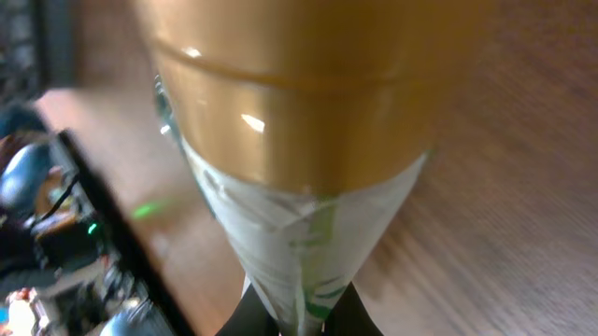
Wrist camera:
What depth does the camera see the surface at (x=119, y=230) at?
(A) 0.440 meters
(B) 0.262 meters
(A) 0.440 meters
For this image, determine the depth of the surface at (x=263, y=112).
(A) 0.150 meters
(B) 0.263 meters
(A) 0.150 meters
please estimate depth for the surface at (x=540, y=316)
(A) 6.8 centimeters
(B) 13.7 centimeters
(B) 13.7 centimeters
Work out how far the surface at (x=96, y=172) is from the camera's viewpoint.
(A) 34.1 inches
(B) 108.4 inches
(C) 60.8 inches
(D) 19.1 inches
(D) 19.1 inches
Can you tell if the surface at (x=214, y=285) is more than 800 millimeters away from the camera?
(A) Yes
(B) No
(B) No
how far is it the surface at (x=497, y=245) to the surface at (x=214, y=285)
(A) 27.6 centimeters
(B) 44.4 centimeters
(A) 27.6 centimeters
